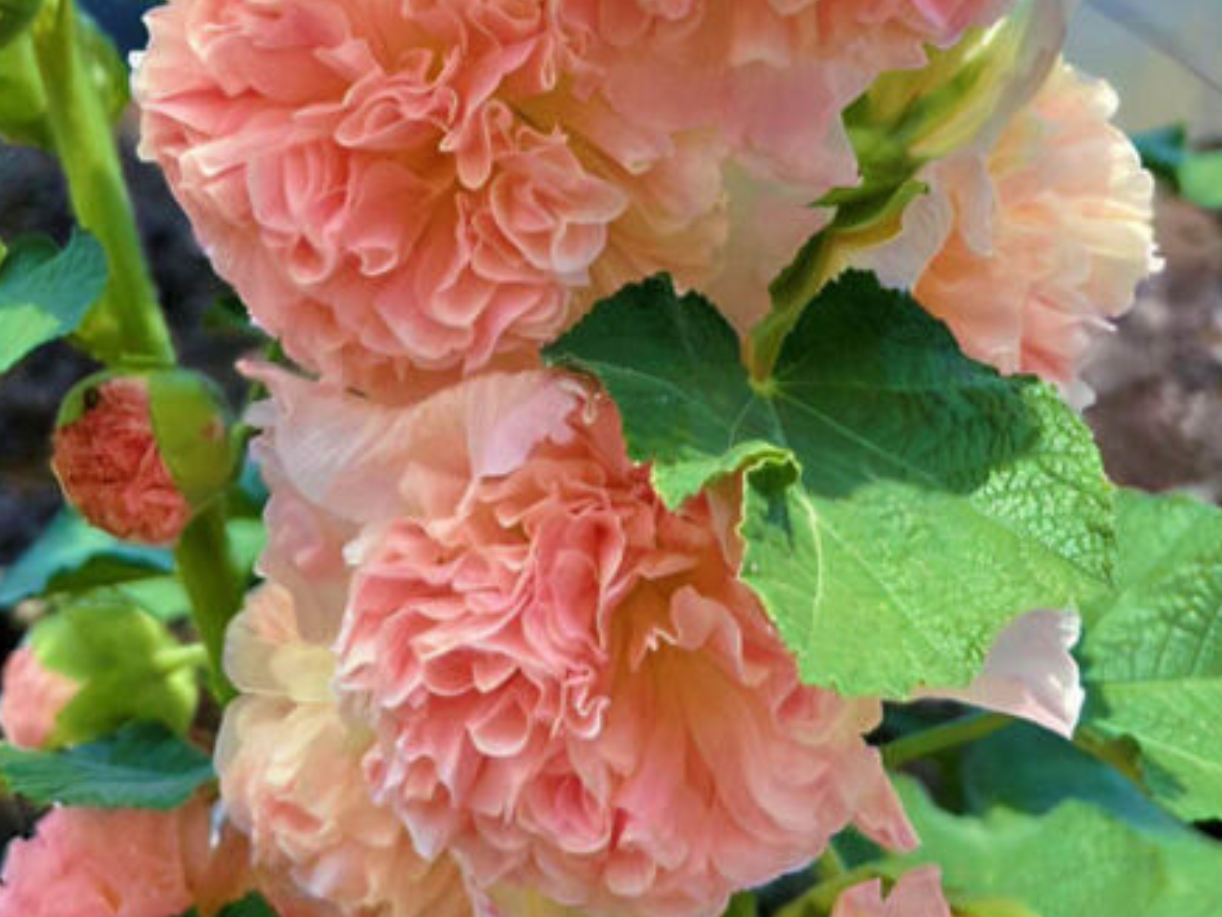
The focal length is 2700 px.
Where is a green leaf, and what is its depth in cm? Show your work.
Location: (861, 478)
Endpoints: (587, 321), (1091, 590)
Size in pixels = √((1091 − 587)² + (590 − 321)²) = 571 px
Physical size ≈ 8.3 cm
Distance = focal length × physical size / size in pixels = 2700 × 8.3 / 571 = 39.2 cm
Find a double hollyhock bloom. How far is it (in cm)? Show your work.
Location: (522, 668)
Endpoints: (270, 528), (909, 842)
Size in pixels = √((909 − 270)² + (842 − 528)²) = 712 px
Physical size ≈ 10.6 cm
Distance = focal length × physical size / size in pixels = 2700 × 10.6 / 712 = 40.2 cm
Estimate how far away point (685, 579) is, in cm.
40.7
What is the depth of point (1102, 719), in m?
0.490
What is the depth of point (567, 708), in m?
0.391
